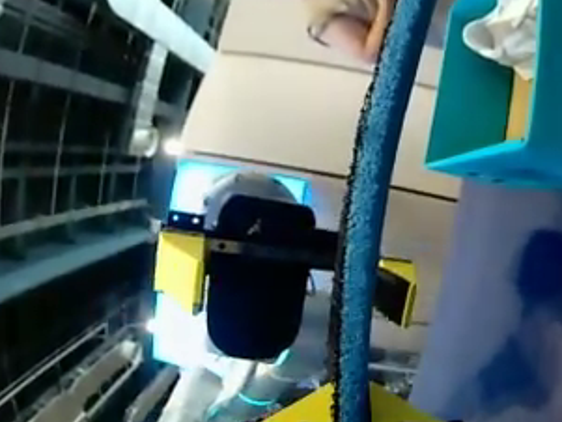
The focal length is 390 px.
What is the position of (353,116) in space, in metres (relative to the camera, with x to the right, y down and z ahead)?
(0.368, -0.496, 1.990)

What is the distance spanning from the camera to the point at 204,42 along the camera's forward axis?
18.045 feet

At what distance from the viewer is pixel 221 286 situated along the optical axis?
25.4 centimetres

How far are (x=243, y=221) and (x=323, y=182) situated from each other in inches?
66.53

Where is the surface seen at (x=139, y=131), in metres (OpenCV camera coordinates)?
(-2.056, -1.138, 5.314)

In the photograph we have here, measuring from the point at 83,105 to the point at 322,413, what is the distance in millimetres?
5424

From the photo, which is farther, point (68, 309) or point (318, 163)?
point (68, 309)

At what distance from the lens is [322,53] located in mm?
2108

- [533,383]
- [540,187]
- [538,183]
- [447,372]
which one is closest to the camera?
[533,383]

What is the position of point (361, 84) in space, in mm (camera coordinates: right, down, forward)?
(420, -698, 2054)

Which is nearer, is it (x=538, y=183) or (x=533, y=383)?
(x=533, y=383)

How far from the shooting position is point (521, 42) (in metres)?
0.399

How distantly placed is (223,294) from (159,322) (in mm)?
1844

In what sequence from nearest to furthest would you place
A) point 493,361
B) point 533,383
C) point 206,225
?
point 206,225 → point 533,383 → point 493,361

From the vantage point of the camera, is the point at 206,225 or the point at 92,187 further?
the point at 92,187

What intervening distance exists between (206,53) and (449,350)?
5822 millimetres

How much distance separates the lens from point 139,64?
507.1 cm

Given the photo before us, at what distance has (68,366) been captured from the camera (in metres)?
4.770

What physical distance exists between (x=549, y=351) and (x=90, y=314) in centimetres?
603.3

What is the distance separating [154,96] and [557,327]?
5630 millimetres

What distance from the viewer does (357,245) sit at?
0.242 feet

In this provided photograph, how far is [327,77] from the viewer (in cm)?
208.1

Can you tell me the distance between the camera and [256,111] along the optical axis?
203.4cm
